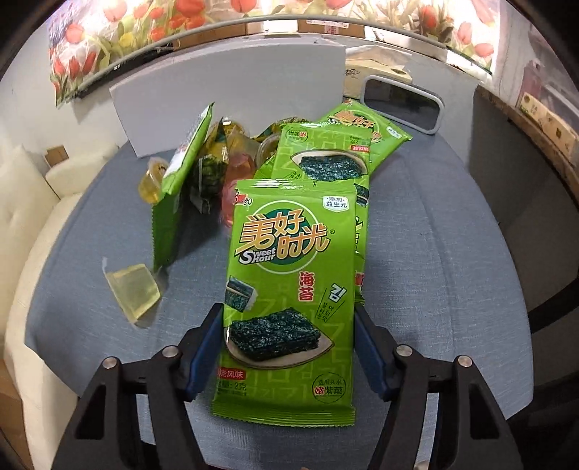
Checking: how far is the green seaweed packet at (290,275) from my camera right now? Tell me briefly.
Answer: Somewhere near 11 cm.
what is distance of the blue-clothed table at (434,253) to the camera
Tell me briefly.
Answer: Looks like 15 cm.
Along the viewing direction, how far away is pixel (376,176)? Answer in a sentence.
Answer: The camera is 20 cm from pixel (376,176).
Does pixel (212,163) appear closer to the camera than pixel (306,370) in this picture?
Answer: no
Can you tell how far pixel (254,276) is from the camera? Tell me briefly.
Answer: Around 11 cm.
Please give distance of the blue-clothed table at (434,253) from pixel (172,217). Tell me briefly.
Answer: Around 20 cm.
